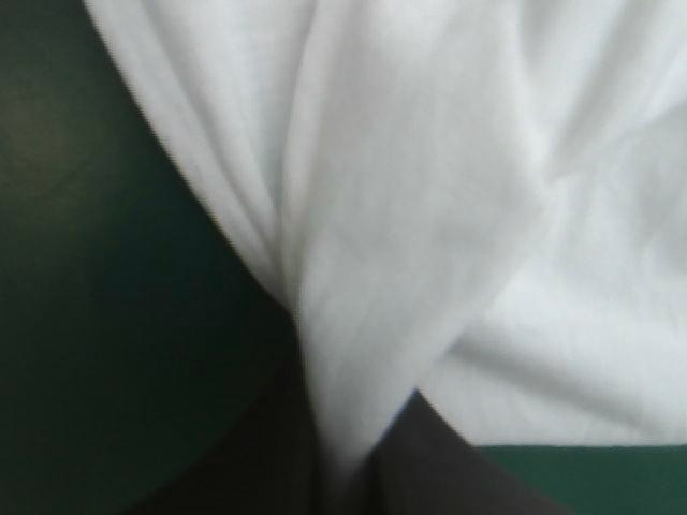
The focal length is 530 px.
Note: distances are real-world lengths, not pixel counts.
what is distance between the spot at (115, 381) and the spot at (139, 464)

~1 inch

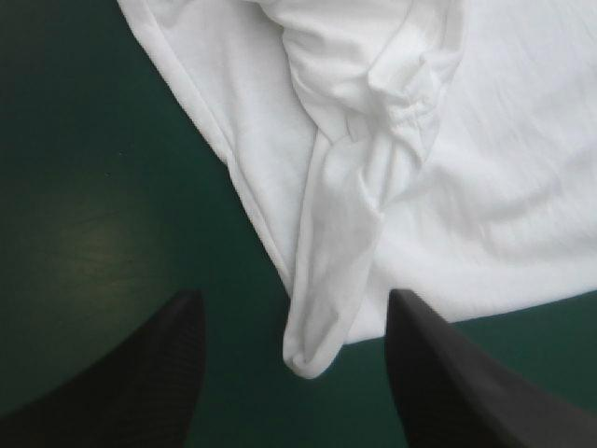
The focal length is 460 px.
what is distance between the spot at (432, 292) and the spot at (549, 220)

~3 inches

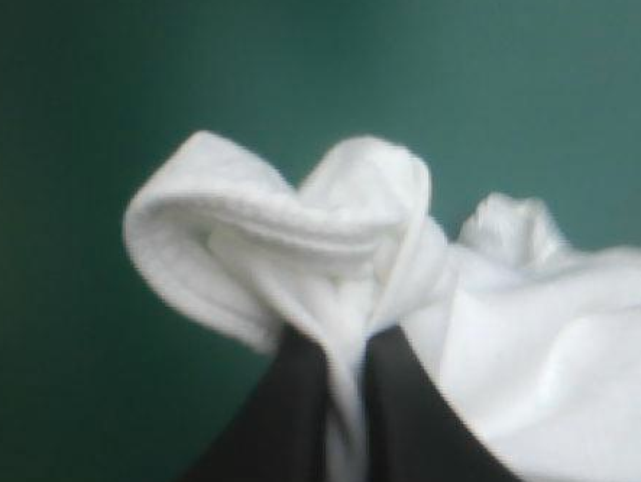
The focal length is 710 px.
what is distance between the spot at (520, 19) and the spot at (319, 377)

~13 inches

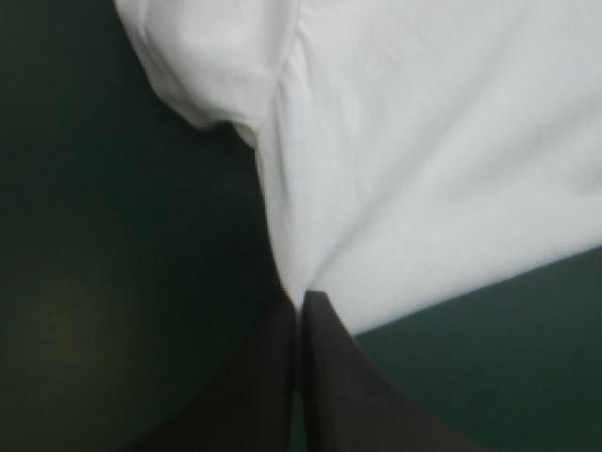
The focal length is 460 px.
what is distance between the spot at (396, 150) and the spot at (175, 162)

~4 inches

